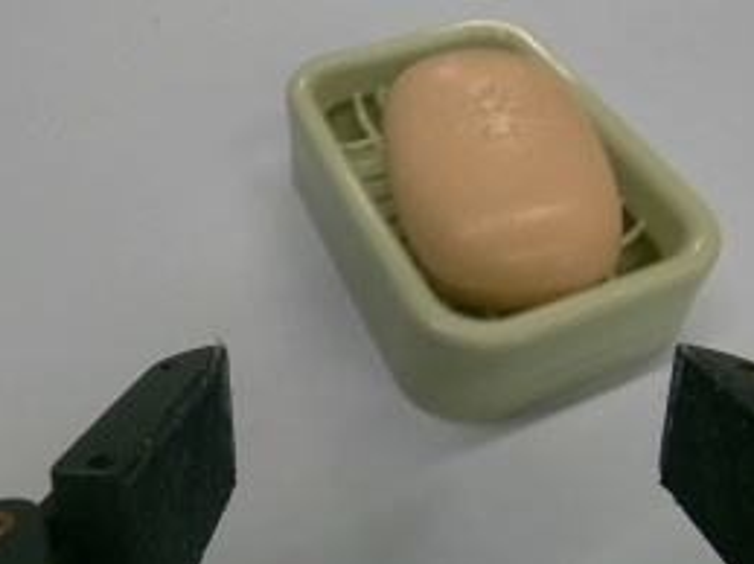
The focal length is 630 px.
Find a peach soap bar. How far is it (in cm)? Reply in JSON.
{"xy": [508, 202], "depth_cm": 15.3}
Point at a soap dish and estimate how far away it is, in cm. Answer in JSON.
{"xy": [478, 367], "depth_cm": 14.6}
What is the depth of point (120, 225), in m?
0.205
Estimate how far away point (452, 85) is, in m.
0.173
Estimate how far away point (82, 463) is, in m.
0.068
